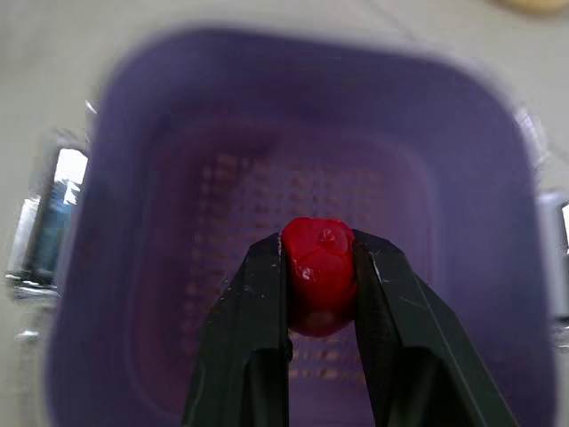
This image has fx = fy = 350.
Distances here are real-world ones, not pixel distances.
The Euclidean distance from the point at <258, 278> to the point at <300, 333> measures 0.024m.
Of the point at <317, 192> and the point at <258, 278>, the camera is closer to the point at <258, 278>.
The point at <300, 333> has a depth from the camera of 0.083m.
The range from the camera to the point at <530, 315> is 0.112m.
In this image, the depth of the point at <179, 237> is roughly 0.156m.
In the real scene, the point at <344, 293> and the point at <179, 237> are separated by 0.101m, point to point.
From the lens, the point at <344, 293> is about 0.077m away.
